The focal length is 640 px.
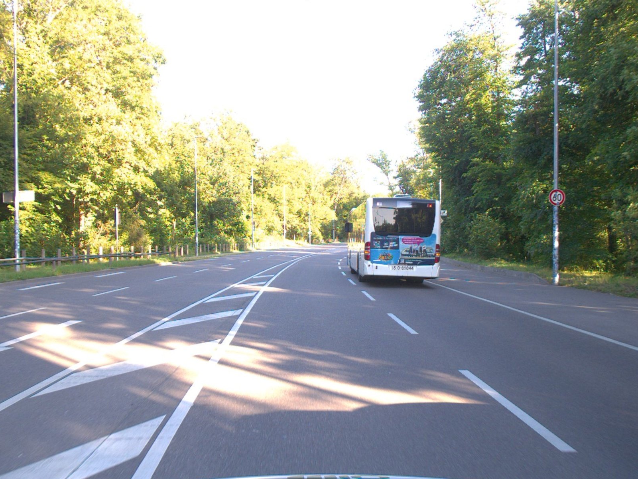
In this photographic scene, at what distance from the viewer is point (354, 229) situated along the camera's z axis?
2877 centimetres

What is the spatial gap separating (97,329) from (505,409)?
7.51 metres

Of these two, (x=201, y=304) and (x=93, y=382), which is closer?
(x=93, y=382)

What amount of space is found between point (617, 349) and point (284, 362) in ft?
16.8

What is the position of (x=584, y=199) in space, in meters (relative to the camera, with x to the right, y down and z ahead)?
(11.88, -1.72, 29.13)

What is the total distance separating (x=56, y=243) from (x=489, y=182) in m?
28.7

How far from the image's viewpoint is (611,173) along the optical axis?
23924 mm

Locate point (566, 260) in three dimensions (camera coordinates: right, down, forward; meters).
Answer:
(10.90, 0.87, 28.71)

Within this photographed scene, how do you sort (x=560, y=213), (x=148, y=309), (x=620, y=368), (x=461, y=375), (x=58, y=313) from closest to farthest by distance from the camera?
(x=461, y=375), (x=620, y=368), (x=58, y=313), (x=148, y=309), (x=560, y=213)

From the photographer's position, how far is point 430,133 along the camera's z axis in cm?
4835

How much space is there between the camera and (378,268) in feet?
67.9

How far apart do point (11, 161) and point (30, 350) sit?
966 inches

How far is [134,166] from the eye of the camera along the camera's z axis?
3501 cm

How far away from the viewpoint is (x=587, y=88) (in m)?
23.6

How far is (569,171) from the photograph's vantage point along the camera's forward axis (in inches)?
1185

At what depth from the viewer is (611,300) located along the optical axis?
18653mm

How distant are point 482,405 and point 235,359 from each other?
136 inches

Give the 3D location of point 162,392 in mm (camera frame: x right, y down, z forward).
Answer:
(-1600, 1490, 6554)

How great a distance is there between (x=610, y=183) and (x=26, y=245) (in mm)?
26674

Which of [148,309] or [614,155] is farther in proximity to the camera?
[614,155]

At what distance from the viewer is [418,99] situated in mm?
50567

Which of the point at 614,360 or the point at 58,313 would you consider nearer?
the point at 614,360

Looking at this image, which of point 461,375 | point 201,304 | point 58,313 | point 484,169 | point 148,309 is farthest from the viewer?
point 484,169
